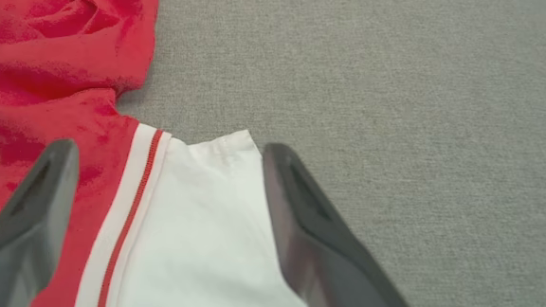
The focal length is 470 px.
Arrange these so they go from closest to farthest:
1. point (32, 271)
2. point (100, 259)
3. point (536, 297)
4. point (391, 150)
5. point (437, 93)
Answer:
point (32, 271) → point (100, 259) → point (536, 297) → point (391, 150) → point (437, 93)

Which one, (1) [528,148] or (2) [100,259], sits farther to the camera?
(1) [528,148]

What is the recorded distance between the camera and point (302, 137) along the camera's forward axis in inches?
10.41

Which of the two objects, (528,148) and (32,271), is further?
(528,148)

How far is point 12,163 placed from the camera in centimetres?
20.9

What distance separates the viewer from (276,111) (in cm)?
27.3

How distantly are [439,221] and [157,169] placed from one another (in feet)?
0.450

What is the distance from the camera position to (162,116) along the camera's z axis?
0.832 feet

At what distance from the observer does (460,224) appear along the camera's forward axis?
0.253 meters

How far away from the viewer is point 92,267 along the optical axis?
192mm

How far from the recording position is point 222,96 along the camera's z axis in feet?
0.890

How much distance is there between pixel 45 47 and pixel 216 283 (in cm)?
14.1

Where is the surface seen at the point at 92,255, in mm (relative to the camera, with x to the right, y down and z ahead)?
(-78, 46, 195)

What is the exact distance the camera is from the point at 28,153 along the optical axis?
205 millimetres

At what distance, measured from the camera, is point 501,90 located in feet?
1.063

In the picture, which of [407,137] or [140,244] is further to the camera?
[407,137]

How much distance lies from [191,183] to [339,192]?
0.074m

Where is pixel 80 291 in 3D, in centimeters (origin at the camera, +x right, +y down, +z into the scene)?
(-7.9, 5.9, 18.6)

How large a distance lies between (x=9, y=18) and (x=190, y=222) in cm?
14.6

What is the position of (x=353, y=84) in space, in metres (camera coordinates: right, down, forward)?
(0.047, -0.042, 0.299)

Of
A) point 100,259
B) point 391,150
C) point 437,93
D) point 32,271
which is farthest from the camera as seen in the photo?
point 437,93

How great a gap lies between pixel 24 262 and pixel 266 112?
0.677 ft

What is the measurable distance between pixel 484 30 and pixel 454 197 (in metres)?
0.159
